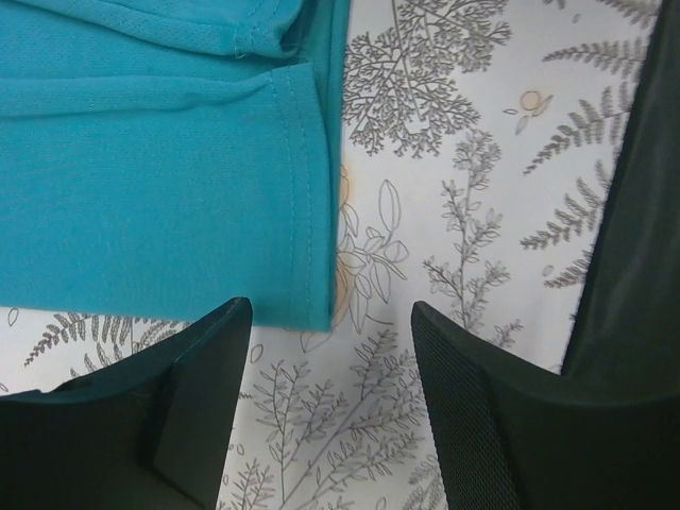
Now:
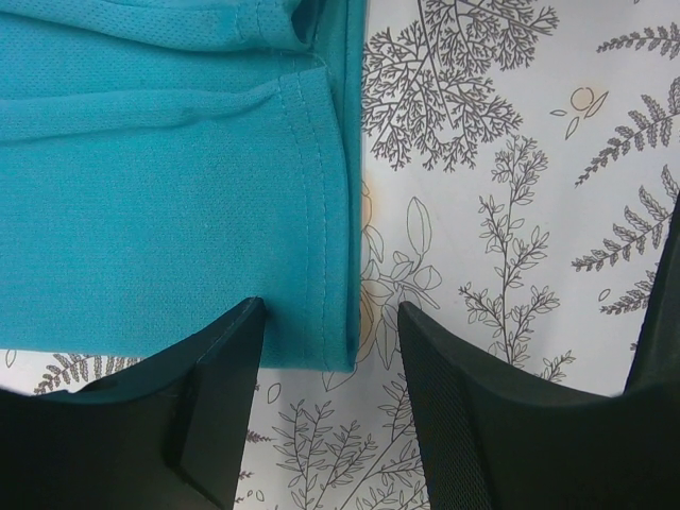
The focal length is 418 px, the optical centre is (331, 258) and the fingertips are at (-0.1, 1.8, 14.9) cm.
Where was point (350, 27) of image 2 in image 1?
[334, 30]
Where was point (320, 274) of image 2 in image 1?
[302, 244]
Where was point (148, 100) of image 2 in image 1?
[154, 85]
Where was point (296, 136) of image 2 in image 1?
[285, 122]
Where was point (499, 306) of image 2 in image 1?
[458, 278]
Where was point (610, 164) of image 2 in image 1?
[553, 157]
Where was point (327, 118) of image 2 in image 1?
[312, 107]
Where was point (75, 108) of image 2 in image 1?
[87, 89]
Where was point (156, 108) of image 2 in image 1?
[161, 92]
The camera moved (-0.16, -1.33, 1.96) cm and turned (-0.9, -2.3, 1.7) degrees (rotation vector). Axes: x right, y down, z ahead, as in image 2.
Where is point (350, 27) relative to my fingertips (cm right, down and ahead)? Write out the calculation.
Same point in image 1: (334, 30)
Lens distortion: small
Corrected for the turn = (334, 30) rotated by (0.9, 2.3, -1.7) degrees = (344, 21)
Parallax in x = 344 - 350 = -6 px, too small to triangulate
Estimated depth: about 13.7 cm
Right of the camera = (x - centre x) * depth / focal length = (350 - 331) * 13.7 / 418 = 0.6 cm
Down from the camera = (y - centre y) * depth / focal length = (27 - 258) * 13.7 / 418 = -7.6 cm
Offset = (right, down, depth) - fingertips = (0.6, -7.6, 13.7) - (-0.1, 1.8, 14.9) = (0.7, -9.4, -1.2) cm
If I closed now, would that point be between the fingertips? no
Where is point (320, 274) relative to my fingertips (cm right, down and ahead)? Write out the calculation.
Same point in image 1: (302, 244)
Lens distortion: small
Corrected for the turn = (302, 244) rotated by (0.9, 2.3, -1.7) degrees = (318, 238)
Parallax in y = 238 - 274 = -36 px
Pixels from centre = 238 - 258 = -20 px
Depth = (focal length * move down - pixels from centre * move ahead) / parallax = (418 * (-1.33) - (-20) * 1.96) / (-36) = (-555.94 - (-39.2)) / (-36) = -516.74 / (-36) = 14.4 cm
Right of the camera = (x - centre x) * depth / focal length = (320 - 331) * 14.4 / 418 = -0.4 cm
Down from the camera = (y - centre y) * depth / focal length = (274 - 258) * 14.4 / 418 = 0.6 cm
Offset = (right, down, depth) - fingertips = (-0.4, 0.6, 14.4) - (-0.1, 1.8, 14.9) = (-0.3, -1.2, -0.5) cm
If I closed now, would that point be between the fingertips? maybe
